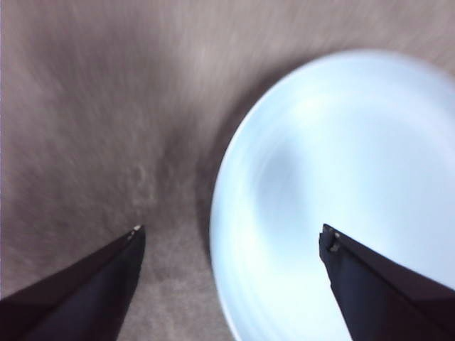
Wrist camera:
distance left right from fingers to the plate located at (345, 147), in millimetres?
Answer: Probably 72 millimetres right.
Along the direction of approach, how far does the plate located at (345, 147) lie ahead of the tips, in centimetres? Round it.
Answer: That'd be 8 centimetres.
